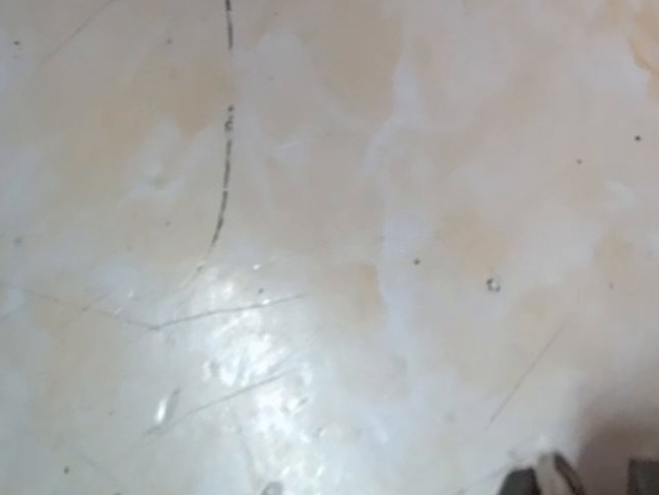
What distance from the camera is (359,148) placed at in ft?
0.41

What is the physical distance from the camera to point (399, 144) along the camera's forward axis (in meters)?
0.12

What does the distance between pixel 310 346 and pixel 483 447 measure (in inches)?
1.35

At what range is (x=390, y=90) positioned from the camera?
0.399 feet

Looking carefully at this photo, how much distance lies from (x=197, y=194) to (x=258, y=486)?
0.160ft

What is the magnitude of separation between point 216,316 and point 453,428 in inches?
1.87

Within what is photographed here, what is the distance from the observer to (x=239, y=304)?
13.6 cm

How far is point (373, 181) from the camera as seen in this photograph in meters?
0.12

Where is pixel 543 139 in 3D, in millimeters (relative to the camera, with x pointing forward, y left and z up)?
(107, -34, 16)

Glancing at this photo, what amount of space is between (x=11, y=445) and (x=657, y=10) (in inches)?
5.45

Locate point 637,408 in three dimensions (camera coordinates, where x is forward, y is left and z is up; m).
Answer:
(0.099, -0.045, -0.024)

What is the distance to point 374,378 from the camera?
12.2 centimetres

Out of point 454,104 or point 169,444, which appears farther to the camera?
point 169,444

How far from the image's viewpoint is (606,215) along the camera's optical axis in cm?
10.1

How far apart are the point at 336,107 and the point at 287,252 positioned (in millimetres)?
25

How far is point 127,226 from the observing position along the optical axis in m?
0.15

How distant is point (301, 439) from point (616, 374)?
0.06m

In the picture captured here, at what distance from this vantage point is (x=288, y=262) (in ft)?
0.43

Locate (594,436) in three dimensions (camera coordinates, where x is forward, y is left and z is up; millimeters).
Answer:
(103, -40, -28)

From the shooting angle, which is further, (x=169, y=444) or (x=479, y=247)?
(x=169, y=444)
